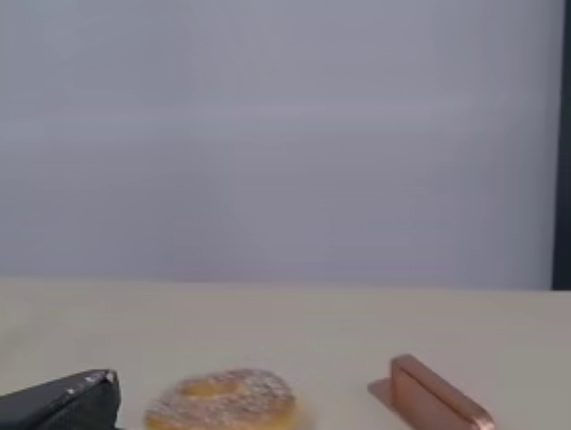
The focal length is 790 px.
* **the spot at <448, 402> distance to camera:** 44.7 cm
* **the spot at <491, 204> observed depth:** 85.3 cm
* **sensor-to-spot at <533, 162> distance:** 82.8 cm
